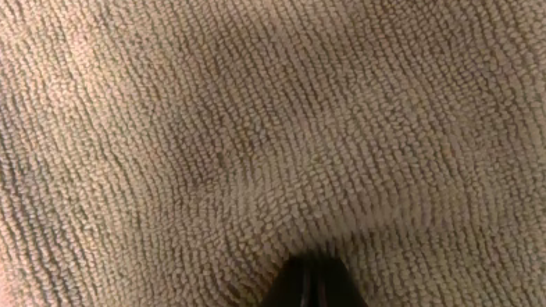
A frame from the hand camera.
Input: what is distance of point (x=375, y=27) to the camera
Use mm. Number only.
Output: 90
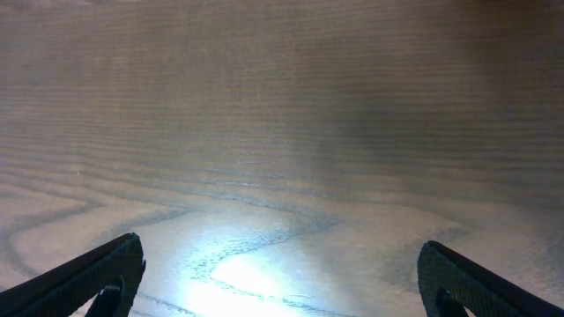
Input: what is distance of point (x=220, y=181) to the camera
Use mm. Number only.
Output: 219
